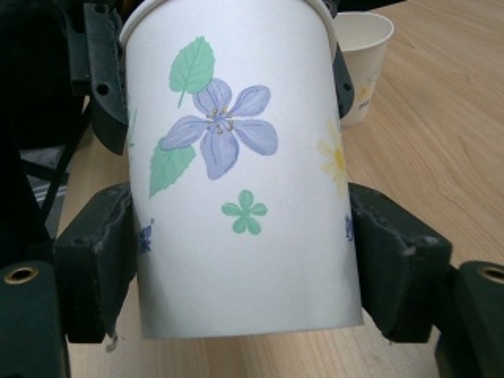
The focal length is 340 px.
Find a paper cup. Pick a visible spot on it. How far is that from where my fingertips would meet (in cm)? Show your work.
Where the fingertips would meet: at (234, 208), depth ≈ 11.2 cm
Paper cup: at (248, 260), depth ≈ 6.8 cm
Ahead = object depth - fingertip depth = 6.8 - 11.2 = -4.4 cm
Right of the fingertips ≈ -0.1 cm
Down from the fingertips ≈ 0.8 cm
Total distance = √(ahead² + right² + down²) = √((-4.4)² + (-0.1)² + 0.8²) = 4.5 cm
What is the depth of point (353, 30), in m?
0.31
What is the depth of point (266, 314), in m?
0.07
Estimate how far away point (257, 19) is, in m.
0.08
